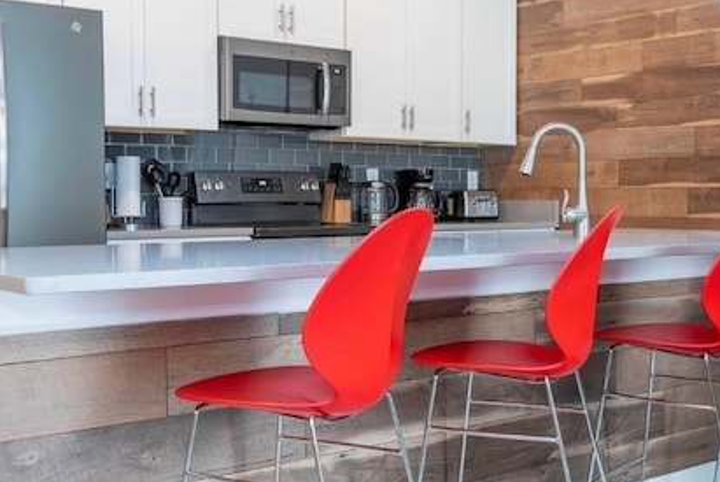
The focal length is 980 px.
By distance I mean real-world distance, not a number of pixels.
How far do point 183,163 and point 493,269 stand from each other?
236 cm

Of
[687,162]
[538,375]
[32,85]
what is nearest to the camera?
[538,375]

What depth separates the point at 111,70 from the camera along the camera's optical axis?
418 centimetres

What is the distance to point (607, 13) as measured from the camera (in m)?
5.24

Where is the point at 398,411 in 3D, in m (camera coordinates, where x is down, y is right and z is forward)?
(0.45, 0.10, 2.62)

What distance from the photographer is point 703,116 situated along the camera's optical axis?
4.82 meters

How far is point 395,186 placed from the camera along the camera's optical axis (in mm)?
5507

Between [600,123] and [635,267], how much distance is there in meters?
2.24

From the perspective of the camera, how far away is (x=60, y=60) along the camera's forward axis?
3674 mm

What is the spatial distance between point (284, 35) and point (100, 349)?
2.90 m

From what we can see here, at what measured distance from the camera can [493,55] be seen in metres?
5.62

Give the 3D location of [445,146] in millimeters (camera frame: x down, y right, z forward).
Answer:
(-562, 510, 5801)

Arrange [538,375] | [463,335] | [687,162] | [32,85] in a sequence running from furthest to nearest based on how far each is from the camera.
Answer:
[687,162], [32,85], [463,335], [538,375]

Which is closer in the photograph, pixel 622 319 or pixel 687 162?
pixel 622 319

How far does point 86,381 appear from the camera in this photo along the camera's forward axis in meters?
2.07

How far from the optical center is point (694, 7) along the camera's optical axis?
4.84 meters

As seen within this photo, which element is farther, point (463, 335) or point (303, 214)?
point (303, 214)

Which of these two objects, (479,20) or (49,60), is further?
(479,20)

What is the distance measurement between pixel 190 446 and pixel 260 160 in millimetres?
3097

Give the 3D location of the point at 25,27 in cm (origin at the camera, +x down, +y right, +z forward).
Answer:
(-79, -124, 359)

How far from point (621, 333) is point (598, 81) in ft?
9.10

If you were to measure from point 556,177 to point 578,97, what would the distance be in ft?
1.60

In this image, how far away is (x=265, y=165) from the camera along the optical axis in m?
5.05
